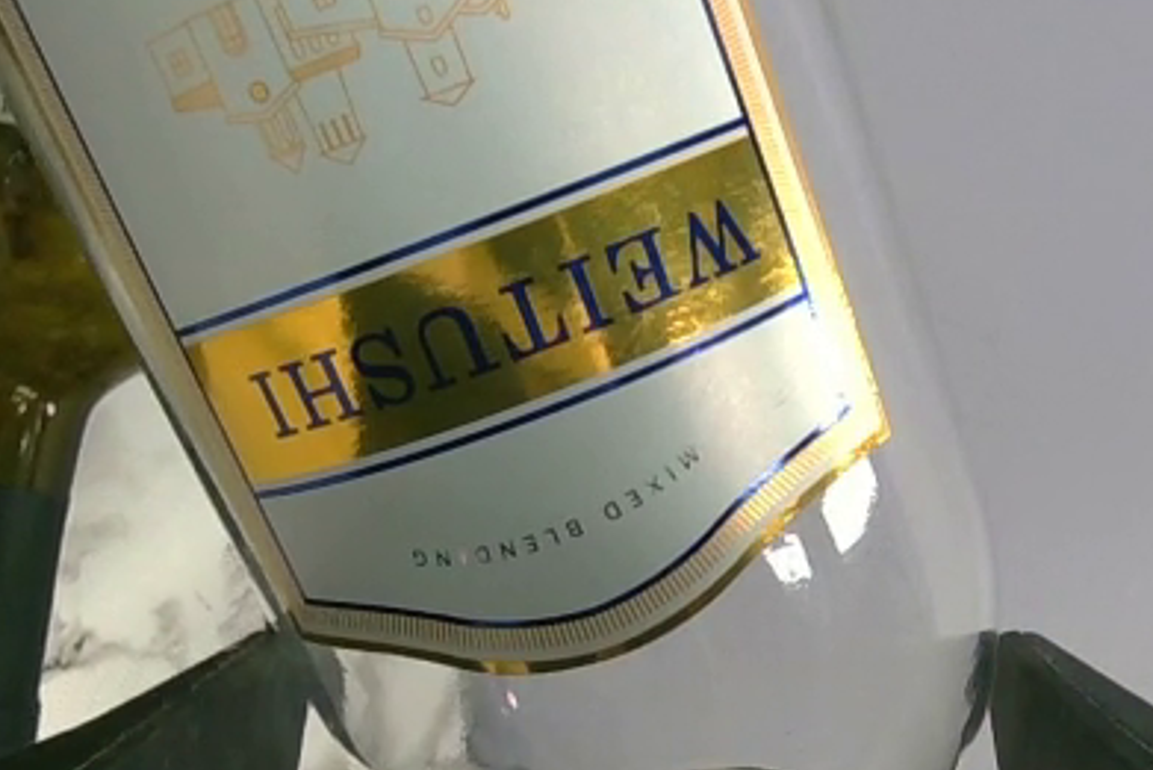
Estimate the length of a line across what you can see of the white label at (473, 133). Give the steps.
Real size ≈ 6.3 cm
Edges: (126, 292), (741, 12)
Size in the image = sqrt((741 - 126)^2 + (292 - 12)^2) = 676 px
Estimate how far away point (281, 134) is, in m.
0.10
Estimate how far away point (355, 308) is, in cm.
10.3
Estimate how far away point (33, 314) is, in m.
0.20
